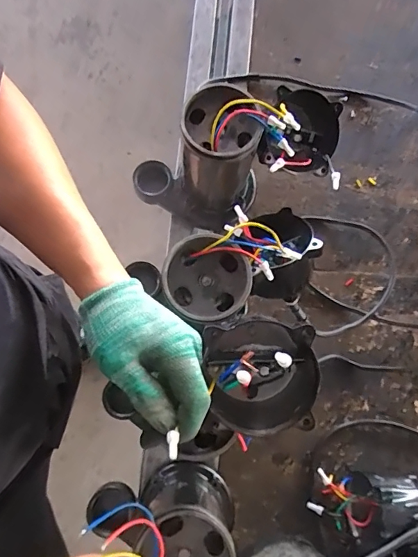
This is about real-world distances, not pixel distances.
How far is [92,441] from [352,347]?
0.942 meters

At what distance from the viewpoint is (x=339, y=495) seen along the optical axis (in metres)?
0.554

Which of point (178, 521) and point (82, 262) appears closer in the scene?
point (82, 262)

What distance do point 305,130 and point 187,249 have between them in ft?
0.743

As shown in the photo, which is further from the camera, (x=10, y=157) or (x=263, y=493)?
(x=263, y=493)

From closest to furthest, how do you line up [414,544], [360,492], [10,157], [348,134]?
[10,157], [414,544], [360,492], [348,134]

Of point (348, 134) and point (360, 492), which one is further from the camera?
point (348, 134)

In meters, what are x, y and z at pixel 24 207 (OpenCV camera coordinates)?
(-0.163, -0.063, 0.386)

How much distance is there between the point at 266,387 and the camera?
40.5cm

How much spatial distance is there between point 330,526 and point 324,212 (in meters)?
0.428

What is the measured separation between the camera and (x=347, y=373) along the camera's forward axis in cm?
60.4

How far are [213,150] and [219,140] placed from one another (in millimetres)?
16

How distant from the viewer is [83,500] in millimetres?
1237

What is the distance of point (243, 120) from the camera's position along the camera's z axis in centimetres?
48.2

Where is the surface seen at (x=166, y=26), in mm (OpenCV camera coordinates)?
(-151, -894, 1544)

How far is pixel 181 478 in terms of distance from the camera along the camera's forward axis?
54.0 cm

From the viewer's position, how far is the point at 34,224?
0.385 meters

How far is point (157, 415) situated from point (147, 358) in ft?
0.144

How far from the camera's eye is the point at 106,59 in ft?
4.890

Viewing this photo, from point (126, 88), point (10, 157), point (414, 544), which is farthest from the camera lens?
point (126, 88)

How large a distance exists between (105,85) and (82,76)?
11.8 centimetres

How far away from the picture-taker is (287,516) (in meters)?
0.558

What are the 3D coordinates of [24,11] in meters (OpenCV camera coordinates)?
(-0.689, -0.998, 1.629)
